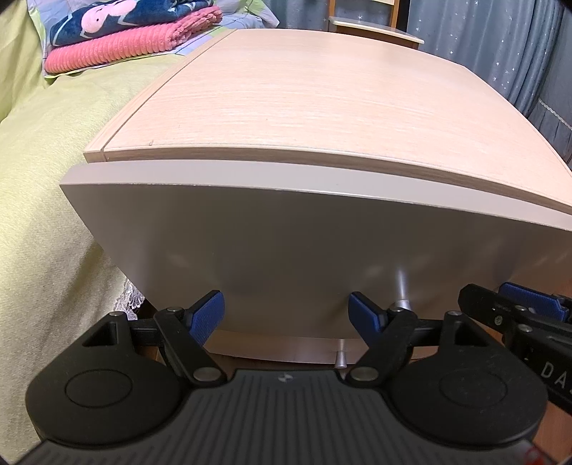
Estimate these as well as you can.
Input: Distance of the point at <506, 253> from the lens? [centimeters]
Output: 10.8 centimeters.
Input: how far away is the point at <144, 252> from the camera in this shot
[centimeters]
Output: 12.8 centimeters.
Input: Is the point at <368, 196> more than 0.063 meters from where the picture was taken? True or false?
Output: True.
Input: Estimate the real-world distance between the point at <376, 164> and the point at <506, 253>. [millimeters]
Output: 85 millimeters.
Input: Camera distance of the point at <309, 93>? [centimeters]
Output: 14.9 centimeters.
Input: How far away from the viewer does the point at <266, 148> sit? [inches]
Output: 4.6 inches.
